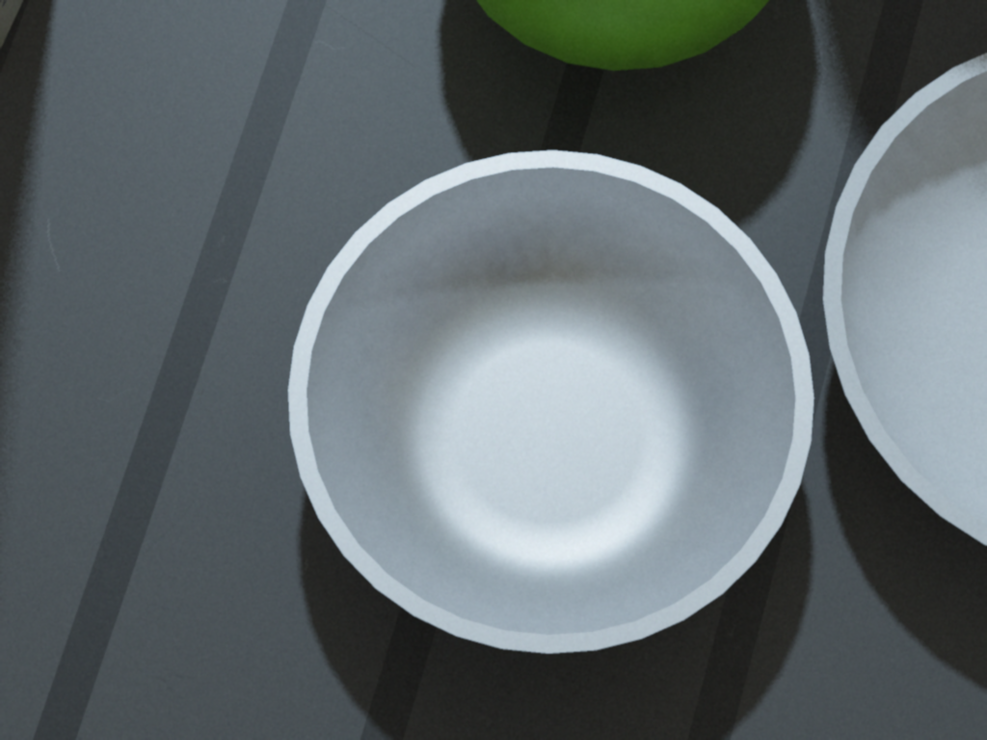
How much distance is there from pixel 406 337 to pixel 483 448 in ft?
0.078

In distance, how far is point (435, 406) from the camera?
1.452 ft

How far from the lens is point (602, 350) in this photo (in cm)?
44.6

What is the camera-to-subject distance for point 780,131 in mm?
463

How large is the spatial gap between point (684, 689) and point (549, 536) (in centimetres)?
3.5

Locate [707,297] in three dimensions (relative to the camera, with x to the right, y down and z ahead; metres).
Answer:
(0.037, -0.013, 0.438)

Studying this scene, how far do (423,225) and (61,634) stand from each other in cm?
9.4

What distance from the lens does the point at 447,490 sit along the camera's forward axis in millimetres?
438

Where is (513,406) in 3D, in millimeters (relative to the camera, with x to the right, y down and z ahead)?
(3, 6, 442)

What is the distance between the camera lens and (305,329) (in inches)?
16.66

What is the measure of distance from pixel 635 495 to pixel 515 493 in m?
0.021

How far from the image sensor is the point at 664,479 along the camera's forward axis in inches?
17.26

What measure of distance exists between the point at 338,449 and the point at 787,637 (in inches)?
3.30

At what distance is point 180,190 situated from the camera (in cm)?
45.9

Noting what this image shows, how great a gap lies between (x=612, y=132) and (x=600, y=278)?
0.106ft

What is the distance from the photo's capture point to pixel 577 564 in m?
0.433

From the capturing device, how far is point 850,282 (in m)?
0.433

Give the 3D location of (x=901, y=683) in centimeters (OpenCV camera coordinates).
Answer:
(7.0, 5.4, 43.2)
